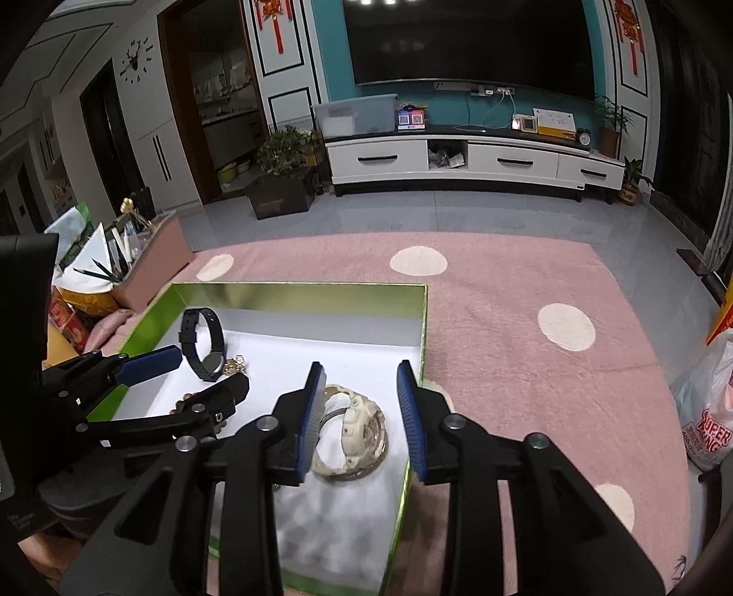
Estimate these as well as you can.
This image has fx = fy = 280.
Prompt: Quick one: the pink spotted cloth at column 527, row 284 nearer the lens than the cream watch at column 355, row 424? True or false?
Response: false

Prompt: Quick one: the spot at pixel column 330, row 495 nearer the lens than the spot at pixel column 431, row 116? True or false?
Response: true

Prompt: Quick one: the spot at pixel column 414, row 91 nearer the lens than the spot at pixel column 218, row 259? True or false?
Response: false

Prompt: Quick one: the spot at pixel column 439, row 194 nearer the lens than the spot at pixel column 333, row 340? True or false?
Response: false

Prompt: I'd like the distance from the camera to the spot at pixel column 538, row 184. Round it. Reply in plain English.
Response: Its depth is about 57 inches.

